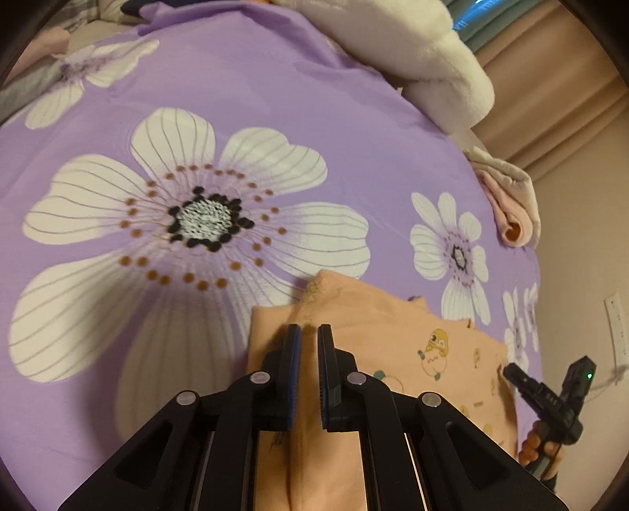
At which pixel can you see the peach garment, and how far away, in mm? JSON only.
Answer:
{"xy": [393, 346], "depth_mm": 157}

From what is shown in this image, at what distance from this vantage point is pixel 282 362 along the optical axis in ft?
0.292

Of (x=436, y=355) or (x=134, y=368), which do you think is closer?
(x=134, y=368)

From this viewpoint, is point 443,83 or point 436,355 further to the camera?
point 443,83

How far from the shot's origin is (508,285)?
0.405 m

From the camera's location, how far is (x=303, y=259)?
0.530 feet

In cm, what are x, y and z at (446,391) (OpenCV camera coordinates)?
(11.9, 10.9, 17.5)

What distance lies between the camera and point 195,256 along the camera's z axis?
12.2cm

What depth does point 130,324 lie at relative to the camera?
0.089 metres

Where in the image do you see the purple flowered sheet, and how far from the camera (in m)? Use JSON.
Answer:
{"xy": [274, 98], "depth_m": 0.220}

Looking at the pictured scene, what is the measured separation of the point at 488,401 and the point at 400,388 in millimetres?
201

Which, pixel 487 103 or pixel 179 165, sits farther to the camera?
pixel 487 103

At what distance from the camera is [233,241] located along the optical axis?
0.138 meters

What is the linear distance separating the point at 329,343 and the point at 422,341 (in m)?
0.113

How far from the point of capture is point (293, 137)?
0.214 meters

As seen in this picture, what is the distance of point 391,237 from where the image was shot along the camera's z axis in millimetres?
232

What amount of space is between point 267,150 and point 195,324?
0.153 m

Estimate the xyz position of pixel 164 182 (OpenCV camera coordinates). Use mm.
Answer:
(-95, -56, 127)

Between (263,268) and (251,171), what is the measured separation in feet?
0.264
